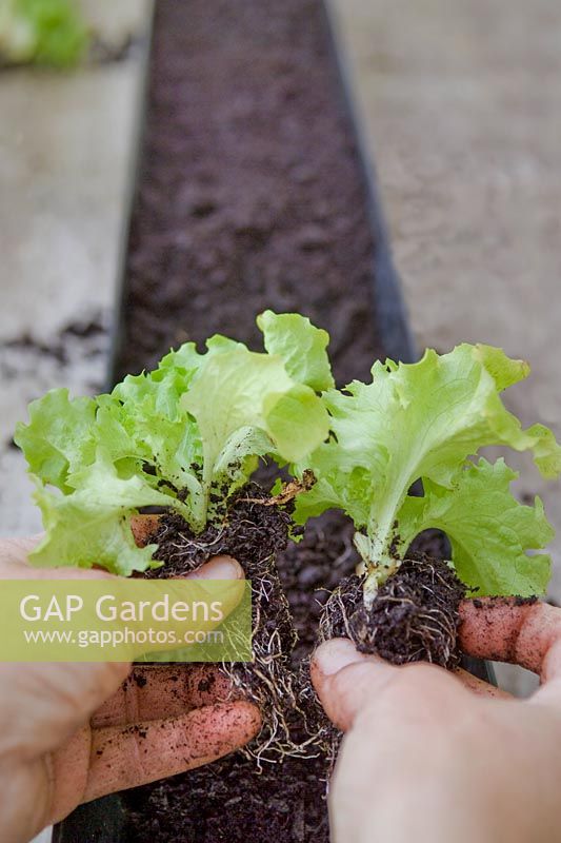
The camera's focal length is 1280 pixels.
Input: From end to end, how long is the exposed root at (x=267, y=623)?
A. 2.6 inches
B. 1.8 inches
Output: A. 2.6 inches
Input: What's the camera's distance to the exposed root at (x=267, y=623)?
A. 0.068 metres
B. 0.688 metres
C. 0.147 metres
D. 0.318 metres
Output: D. 0.318 metres
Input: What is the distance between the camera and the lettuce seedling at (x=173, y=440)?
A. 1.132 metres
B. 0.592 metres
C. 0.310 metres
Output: C. 0.310 metres
